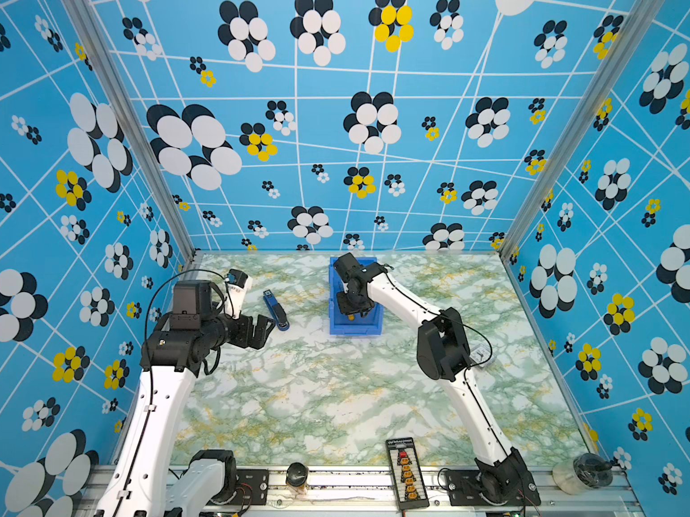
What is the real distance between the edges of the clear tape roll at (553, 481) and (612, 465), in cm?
14.1
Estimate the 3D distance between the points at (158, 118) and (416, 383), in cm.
100.7
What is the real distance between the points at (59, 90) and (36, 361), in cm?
54.3
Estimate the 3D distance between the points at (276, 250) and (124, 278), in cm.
51.3
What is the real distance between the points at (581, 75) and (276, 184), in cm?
84.5
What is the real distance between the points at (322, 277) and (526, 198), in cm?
72.0
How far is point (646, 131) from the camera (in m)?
0.712
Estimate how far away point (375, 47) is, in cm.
77.7
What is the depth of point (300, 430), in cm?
83.6
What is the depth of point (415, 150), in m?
0.969
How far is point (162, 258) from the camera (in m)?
1.099
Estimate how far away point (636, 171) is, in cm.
73.0
